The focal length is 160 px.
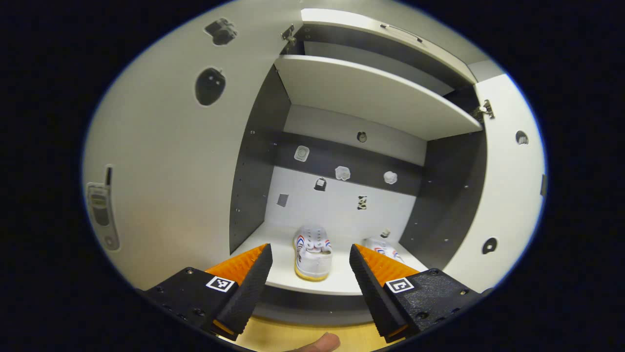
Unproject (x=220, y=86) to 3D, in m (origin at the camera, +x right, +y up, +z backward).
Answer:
(-0.087, 0.098, -0.106)

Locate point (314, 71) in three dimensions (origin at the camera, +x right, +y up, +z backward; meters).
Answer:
(0.005, 0.223, -0.227)

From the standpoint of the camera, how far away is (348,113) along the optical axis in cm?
41.7

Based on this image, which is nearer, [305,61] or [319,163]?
[305,61]

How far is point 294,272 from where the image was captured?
9.77 inches

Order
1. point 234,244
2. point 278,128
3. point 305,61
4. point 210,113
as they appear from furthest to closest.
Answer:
1. point 278,128
2. point 234,244
3. point 305,61
4. point 210,113

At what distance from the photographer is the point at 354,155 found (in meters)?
0.444

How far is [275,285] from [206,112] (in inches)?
11.76

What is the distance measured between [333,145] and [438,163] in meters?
0.333

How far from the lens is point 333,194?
1.500ft

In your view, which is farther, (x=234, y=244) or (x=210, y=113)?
(x=234, y=244)

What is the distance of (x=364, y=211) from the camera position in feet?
1.505

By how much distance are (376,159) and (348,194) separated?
0.490 feet

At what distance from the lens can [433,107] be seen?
225 millimetres

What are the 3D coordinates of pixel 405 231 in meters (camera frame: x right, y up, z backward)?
(0.323, -0.212, -0.437)

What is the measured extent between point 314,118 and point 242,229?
380mm

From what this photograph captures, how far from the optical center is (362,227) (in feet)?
1.519

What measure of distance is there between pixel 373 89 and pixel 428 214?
0.399m

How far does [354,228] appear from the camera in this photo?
18.30 inches

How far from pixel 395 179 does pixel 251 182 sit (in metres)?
0.414

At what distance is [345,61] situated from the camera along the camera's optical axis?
0.628ft

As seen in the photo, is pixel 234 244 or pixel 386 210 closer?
pixel 234 244

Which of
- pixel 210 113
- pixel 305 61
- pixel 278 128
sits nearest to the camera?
pixel 210 113
